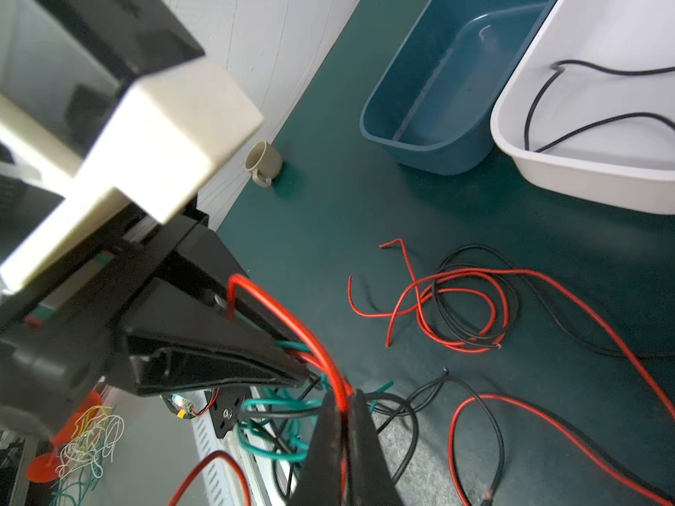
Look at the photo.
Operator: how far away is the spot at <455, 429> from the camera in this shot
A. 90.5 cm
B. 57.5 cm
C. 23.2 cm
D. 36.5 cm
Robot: C.
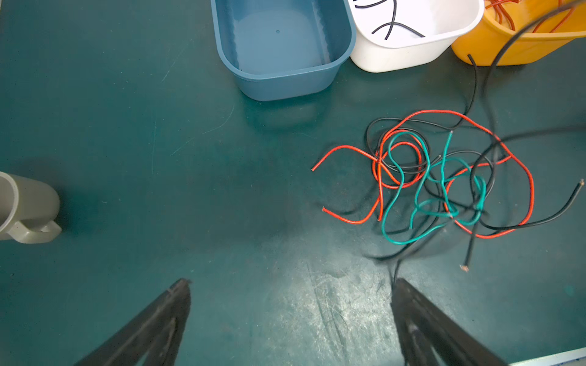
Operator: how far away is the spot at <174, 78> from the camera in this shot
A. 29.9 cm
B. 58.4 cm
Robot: A.
